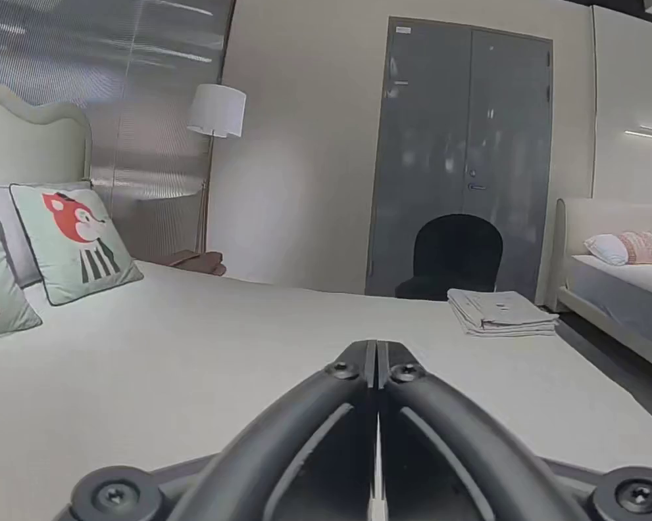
From the camera's viewpoint, the closer of point x=479, y=134 and point x=106, y=307 is point x=106, y=307.
In the comparison between point x=72, y=241 and point x=644, y=84, the closer to the camera is point x=72, y=241.
Measured point to point, point x=605, y=123 and point x=106, y=307 are 11.7 feet apart.
In the real scene, point x=72, y=241 and point x=534, y=52 are separated by 10.9 feet, point to point.
